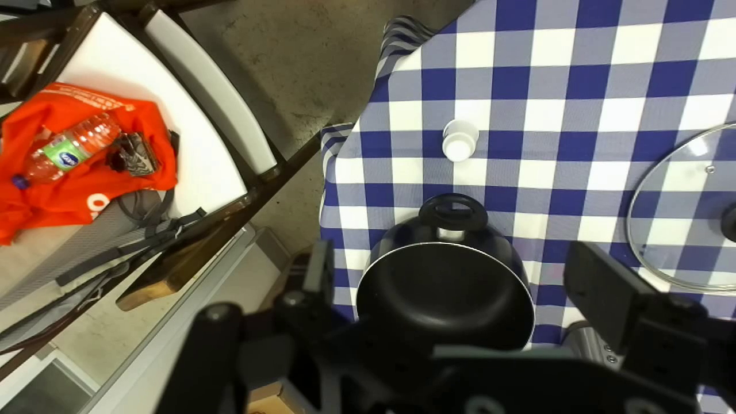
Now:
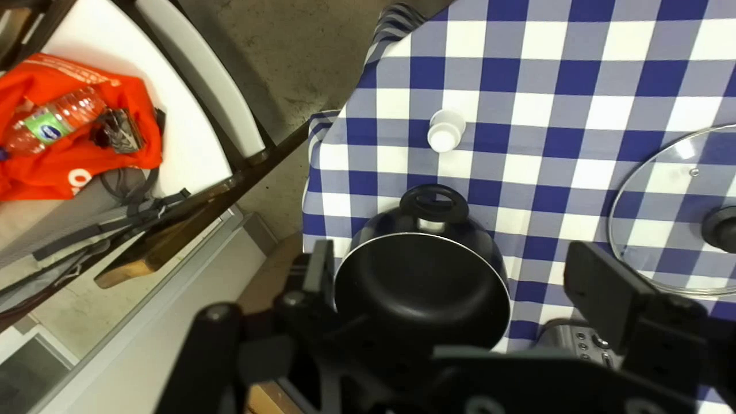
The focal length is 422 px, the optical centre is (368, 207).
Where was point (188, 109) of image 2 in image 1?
[201, 129]
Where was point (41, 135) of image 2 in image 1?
[59, 162]
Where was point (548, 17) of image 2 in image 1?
[555, 25]
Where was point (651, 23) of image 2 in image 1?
[658, 25]
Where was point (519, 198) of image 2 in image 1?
[535, 202]
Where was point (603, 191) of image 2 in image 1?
[619, 192]
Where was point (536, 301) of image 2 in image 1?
[558, 304]
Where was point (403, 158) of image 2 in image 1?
[418, 169]
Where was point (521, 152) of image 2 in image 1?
[535, 157]
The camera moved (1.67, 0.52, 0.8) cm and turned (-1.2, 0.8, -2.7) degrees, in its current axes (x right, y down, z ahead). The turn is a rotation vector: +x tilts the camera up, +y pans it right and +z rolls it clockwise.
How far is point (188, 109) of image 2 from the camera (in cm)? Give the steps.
Same point in image 1: (201, 129)
Lens distortion: small
Without the rotation = (201, 129) rotated by (1.2, -0.8, 2.7) degrees = (198, 111)
Shift in x = 198 - 188 = 10 px
Pixels from centre = 198 - 368 = -170 px
Depth = (focal length * move right - pixels from centre * move ahead) / shift = (422 * 1.67 - (-170) * 0.8) / 10 = (704.74 - (-136)) / 10 = 840.74 / 10 = 84.1 cm
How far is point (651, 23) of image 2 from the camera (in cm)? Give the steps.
Same point in image 1: (658, 25)
Lens distortion: small
Without the rotation = (658, 25) rotated by (1.2, -0.8, 2.7) degrees = (660, 30)
Shift in x = 660 - 651 = 9 px, too small to triangulate
Depth by eye ≈ 46.2 cm
